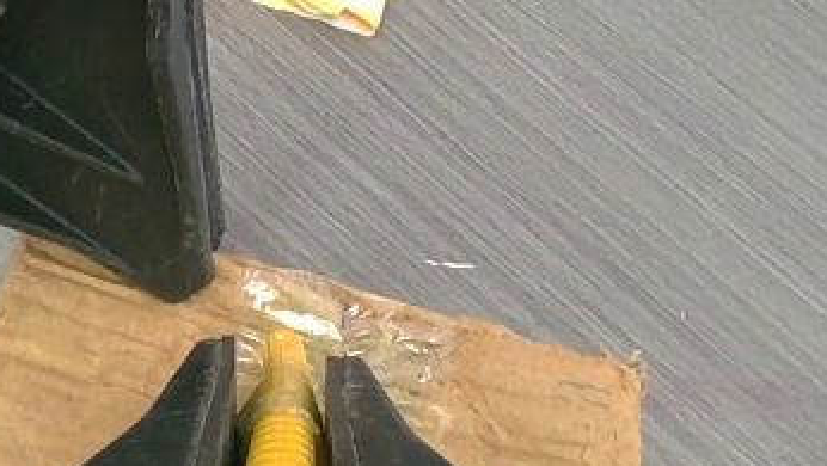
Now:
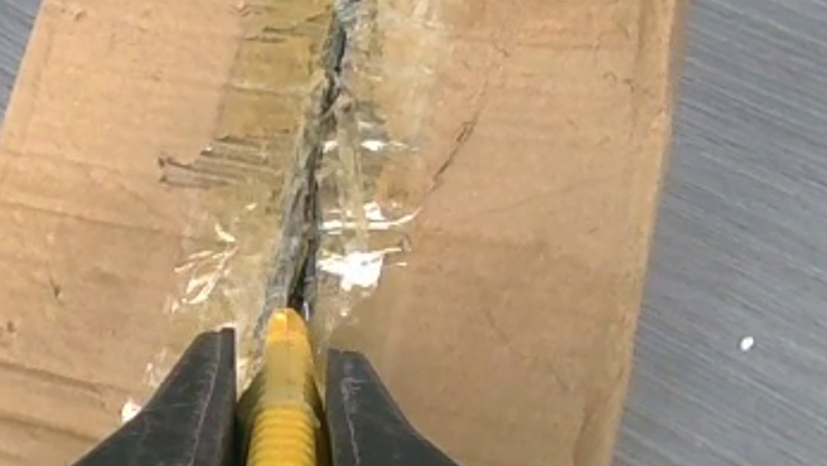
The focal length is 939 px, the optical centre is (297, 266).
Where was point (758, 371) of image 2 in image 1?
out of view
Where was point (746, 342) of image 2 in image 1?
out of view
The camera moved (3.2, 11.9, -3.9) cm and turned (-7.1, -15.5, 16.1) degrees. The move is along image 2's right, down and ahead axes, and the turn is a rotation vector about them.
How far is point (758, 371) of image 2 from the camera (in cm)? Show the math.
Same point in image 1: out of view, so can't triangulate
Depth by eye: about 34.4 cm
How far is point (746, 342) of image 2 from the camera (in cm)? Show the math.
Same point in image 1: out of view, so can't triangulate
Depth by eye: about 34.8 cm
